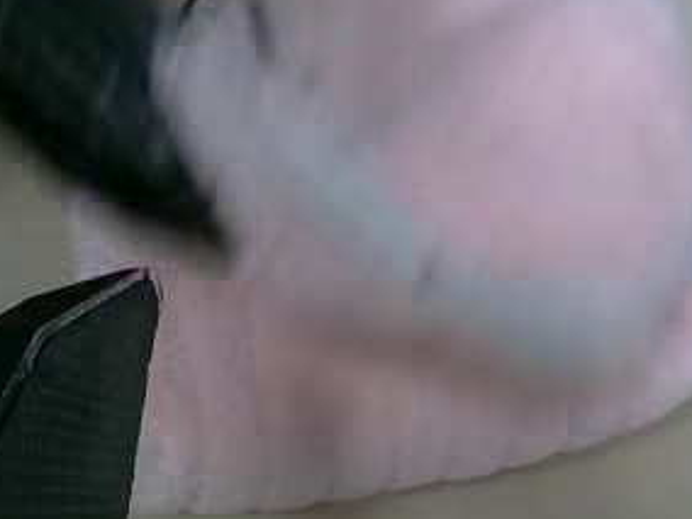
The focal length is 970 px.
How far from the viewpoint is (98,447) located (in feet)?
0.279

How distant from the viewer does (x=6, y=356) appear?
0.074 m

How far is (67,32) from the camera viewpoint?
130 millimetres

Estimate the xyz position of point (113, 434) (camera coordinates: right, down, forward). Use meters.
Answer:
(-0.021, 0.016, 0.089)

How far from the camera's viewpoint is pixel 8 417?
0.069 metres

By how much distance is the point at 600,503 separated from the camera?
0.614 feet

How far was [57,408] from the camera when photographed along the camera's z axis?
7.7cm

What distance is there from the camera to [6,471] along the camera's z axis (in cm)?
6.7

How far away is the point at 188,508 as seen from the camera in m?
0.169

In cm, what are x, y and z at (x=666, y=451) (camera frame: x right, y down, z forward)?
(6.6, 3.9, 19.4)

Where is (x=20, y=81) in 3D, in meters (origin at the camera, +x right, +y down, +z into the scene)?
(-0.042, -0.023, 0.126)

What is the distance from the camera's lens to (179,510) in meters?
0.169
